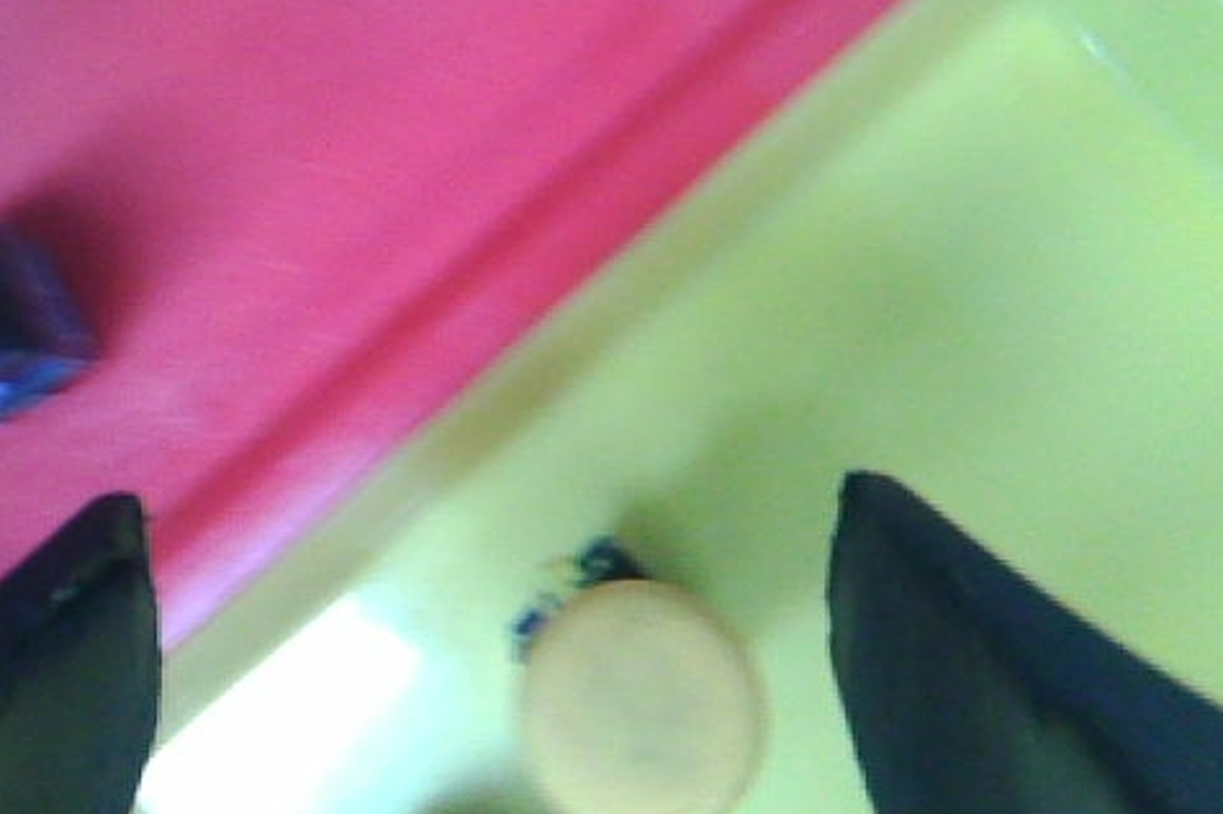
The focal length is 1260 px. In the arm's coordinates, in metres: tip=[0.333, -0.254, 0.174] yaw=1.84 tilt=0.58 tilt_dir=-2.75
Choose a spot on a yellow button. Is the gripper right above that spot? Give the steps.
Yellow button: at (641, 686)
Spot straight below the gripper: (572, 543)
Error right in the image ≈ 0.012 m
Error up in the image ≈ -0.020 m
Image right, in the arm's axes = (cos(yaw), sin(yaw)) = (cos(1.84), sin(1.84)) = (-0.266, 0.964)
Image up, in the arm's axes = (-sin(yaw), cos(yaw)) = (-0.964, -0.266)
Move = error right × image right + error up × image up = 0.012 × (-0.266, 0.964) + (-0.020) × (-0.964, -0.266) = (0.016, 0.017) m
Target = tip + move = (0.333, -0.254) + (0.016, 0.017) = (0.349, -0.237) m
Distance to move = √(0.016² + 0.017²) = 0.023 m
Lined up (within 0.02 m)? 0.023 ≥ 0.02, so no
